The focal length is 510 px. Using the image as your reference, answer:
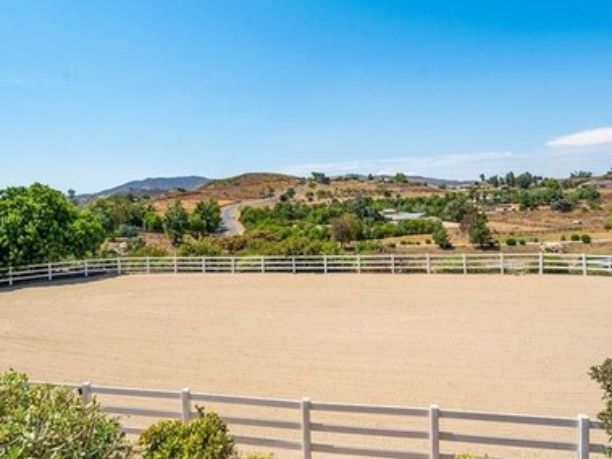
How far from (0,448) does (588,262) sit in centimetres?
2389

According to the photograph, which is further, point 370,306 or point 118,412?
point 370,306

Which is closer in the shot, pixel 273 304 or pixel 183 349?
pixel 183 349

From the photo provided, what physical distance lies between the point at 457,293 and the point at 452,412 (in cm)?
1318

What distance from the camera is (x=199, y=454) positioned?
4.71 m

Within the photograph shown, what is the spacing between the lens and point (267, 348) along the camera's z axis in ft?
40.0

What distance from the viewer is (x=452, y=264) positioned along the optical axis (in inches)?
956

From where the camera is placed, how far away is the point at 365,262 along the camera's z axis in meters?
25.2

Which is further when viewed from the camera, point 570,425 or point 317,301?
point 317,301

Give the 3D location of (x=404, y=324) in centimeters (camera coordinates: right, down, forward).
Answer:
(273, 262, 1417)

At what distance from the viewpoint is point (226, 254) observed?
30454mm

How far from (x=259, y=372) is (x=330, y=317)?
5221 millimetres

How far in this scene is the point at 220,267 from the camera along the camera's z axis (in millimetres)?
26872

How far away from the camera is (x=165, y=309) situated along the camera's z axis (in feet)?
57.5

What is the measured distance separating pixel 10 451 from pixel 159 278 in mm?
23645

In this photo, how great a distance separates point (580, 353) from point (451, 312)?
4.70 m

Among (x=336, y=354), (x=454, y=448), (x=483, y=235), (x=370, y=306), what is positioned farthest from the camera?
(x=483, y=235)

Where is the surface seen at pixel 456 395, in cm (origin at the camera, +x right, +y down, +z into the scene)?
(256, 282, 875)

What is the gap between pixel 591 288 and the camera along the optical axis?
1862cm

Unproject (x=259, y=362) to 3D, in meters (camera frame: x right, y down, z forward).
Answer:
(-1.00, 2.87, 11.06)

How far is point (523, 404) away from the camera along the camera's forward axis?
324 inches

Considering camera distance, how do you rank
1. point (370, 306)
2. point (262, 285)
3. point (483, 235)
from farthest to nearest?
point (483, 235)
point (262, 285)
point (370, 306)

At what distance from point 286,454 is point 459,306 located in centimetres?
1034
